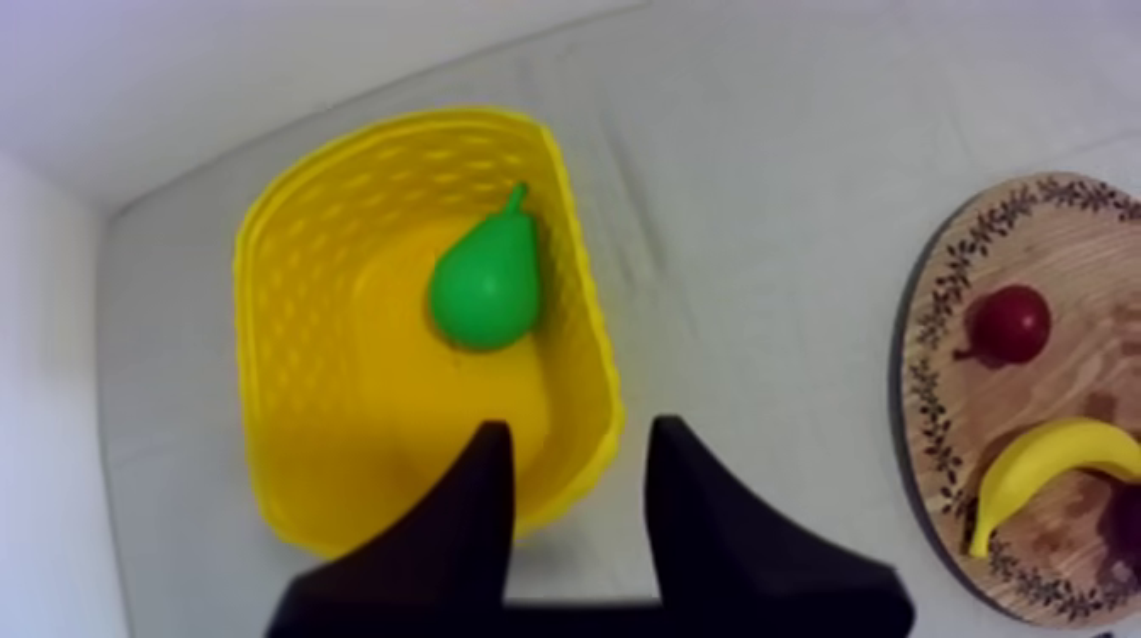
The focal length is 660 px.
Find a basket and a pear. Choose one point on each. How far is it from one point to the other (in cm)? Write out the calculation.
Basket: at (297, 238), depth ≈ 36.1 cm
Pear: at (486, 285), depth ≈ 35.4 cm
Gap in the image plane ≈ 11.9 cm
Depth gap = 36.1 - 35.4 = 0.7 cm
Distance = √(gap in the image plane² + depth gap²) = √(11.9² + 0.7²) = 11.9 cm
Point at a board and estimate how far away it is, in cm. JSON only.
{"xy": [944, 323], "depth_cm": 36.5}
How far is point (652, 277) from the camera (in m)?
0.414
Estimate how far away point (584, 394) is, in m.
0.328
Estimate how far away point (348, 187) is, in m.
0.361
